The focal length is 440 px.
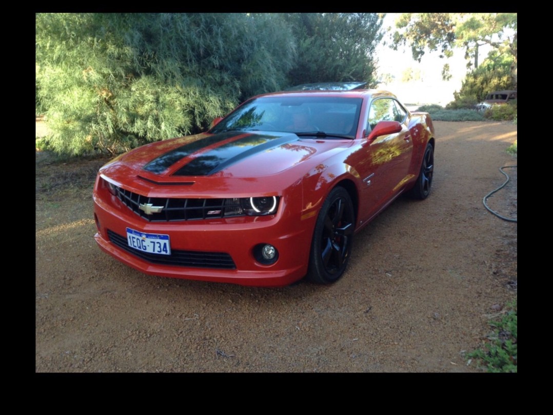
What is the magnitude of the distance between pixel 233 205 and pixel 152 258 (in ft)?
2.34

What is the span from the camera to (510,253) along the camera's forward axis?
12.5 ft

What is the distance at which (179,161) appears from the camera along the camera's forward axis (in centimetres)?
323

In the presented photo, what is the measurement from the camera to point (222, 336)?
271 cm

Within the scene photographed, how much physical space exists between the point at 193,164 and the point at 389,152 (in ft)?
6.51

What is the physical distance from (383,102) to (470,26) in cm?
1844

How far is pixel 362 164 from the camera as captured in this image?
11.8 ft

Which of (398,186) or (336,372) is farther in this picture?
(398,186)

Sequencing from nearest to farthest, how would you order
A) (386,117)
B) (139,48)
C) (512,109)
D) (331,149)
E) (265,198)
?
(265,198) < (331,149) < (386,117) < (139,48) < (512,109)

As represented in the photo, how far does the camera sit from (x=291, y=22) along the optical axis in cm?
1323

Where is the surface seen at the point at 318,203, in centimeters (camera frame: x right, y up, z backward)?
(28, 3, -297)

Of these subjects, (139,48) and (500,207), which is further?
(139,48)

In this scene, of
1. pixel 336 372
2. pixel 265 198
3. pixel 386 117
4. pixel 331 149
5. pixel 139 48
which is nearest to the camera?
pixel 336 372

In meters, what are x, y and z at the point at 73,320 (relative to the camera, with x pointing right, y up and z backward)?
(-1.33, -0.74, -2.89)

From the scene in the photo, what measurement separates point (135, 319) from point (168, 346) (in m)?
0.41

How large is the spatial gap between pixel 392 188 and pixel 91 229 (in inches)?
123

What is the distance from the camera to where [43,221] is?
16.1 ft

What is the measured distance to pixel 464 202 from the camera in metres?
5.39

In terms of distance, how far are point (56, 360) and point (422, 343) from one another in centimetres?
211

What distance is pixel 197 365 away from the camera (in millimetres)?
2430

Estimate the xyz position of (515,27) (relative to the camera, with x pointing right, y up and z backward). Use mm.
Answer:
(10601, 7982, -19516)

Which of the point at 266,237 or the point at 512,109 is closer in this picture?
the point at 266,237

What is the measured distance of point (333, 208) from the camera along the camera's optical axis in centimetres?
326
